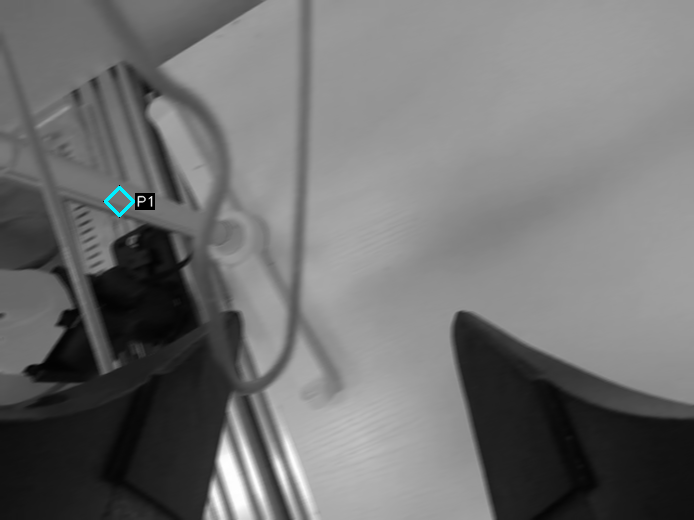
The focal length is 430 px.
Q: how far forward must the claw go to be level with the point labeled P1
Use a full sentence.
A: The gripper's remaining advance to be level with the point labeled P1 is 0.123 meters.
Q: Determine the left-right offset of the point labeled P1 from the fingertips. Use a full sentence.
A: Compared with the fingertips, the point labeled P1 sits off to the side by 0.145 meters left.
